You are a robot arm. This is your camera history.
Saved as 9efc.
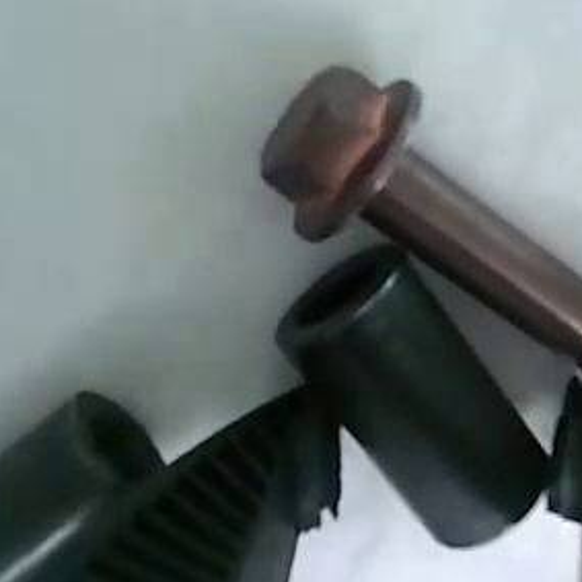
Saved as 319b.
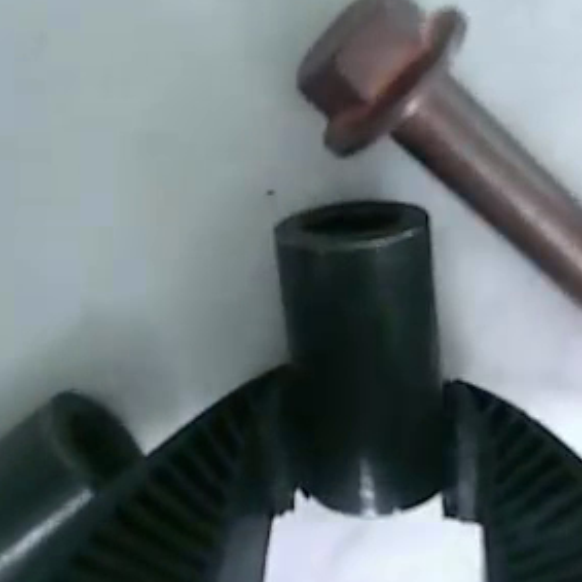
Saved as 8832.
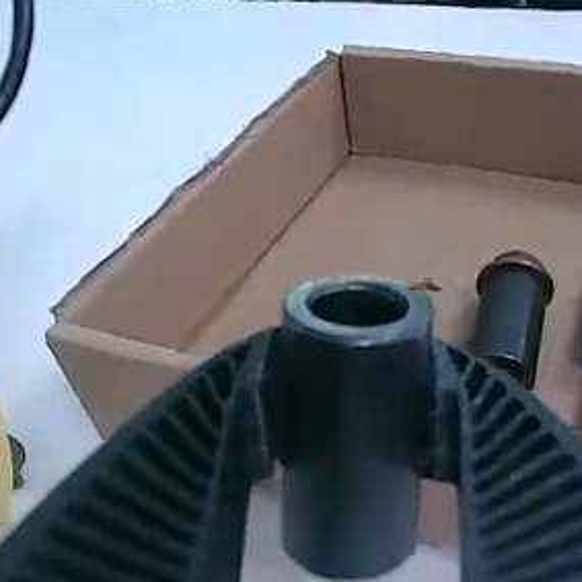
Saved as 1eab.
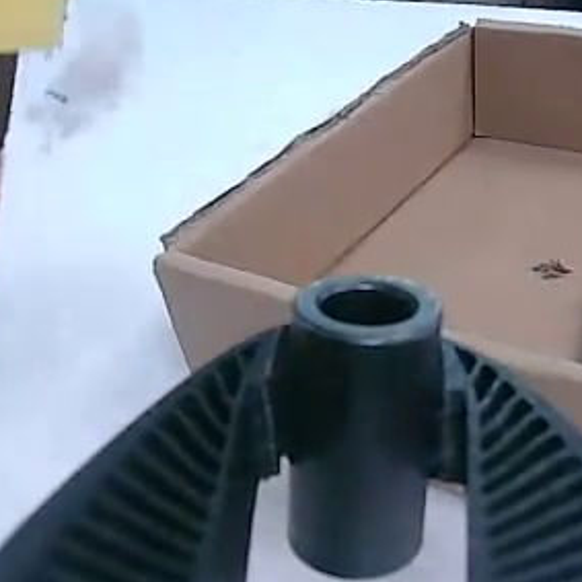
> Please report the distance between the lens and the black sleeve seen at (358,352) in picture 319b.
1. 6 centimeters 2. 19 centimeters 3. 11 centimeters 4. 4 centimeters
3.
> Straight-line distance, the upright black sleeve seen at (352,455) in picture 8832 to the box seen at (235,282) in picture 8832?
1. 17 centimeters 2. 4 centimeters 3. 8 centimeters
1.
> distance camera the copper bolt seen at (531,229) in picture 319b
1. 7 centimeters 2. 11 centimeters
2.
